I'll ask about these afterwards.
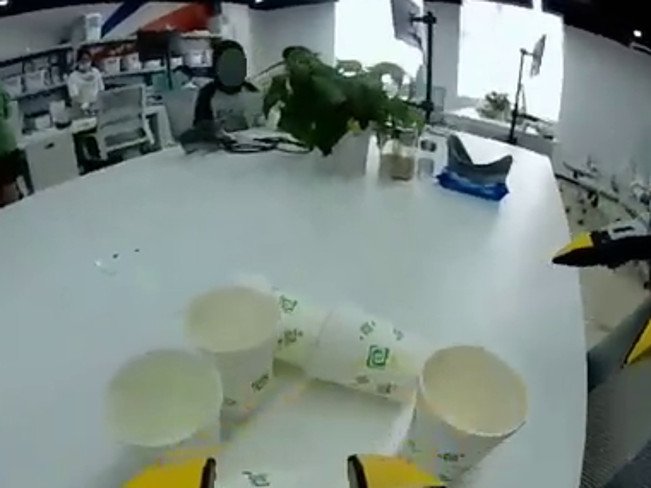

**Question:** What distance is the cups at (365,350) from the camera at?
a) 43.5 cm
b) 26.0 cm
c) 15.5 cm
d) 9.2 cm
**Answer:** b)

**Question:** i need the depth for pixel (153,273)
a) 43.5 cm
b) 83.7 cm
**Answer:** a)

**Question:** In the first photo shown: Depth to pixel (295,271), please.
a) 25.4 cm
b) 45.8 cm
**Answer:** b)

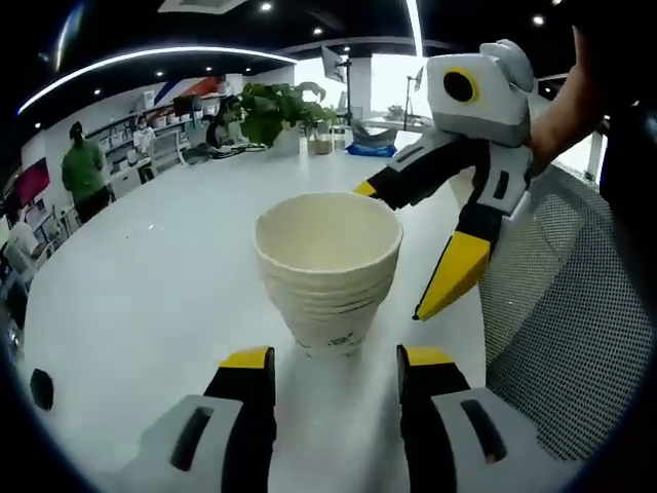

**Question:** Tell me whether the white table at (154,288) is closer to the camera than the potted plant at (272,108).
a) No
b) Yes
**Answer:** b)

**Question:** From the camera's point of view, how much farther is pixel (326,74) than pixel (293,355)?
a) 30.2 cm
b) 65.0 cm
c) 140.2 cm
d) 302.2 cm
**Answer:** c)

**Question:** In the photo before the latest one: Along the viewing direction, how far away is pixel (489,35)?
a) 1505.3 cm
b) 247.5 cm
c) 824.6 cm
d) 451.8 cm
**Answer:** d)

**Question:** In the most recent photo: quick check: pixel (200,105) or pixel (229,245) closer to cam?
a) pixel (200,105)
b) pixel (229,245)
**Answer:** b)

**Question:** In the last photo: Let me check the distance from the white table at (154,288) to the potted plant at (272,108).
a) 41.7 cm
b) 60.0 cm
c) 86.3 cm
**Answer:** b)

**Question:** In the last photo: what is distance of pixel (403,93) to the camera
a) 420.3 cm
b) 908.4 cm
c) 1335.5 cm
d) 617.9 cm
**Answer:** a)

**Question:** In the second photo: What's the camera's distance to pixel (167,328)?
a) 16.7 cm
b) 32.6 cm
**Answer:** a)

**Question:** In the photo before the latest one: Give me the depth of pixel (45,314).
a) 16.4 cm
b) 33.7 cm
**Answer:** b)

